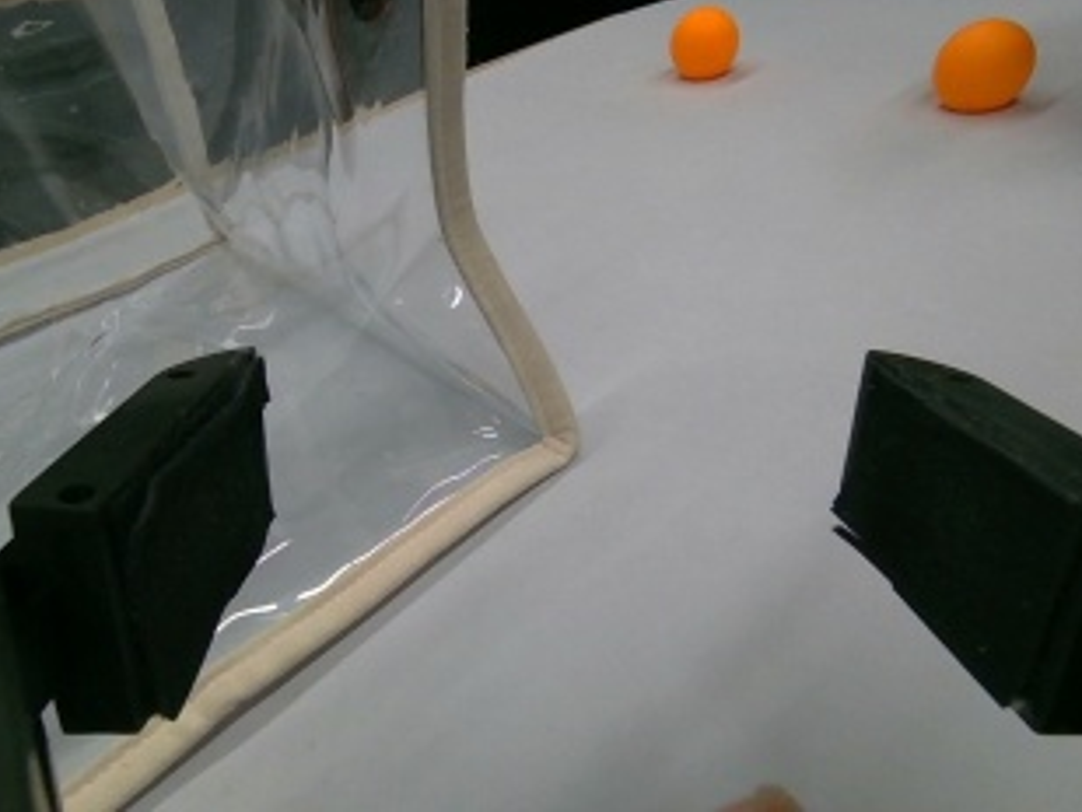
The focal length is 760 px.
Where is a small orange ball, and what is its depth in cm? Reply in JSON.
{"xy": [709, 33], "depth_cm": 43.5}
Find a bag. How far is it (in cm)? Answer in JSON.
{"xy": [113, 173], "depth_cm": 41.1}
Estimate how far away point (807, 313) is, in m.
0.25
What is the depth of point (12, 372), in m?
0.30
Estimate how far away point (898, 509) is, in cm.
8.9
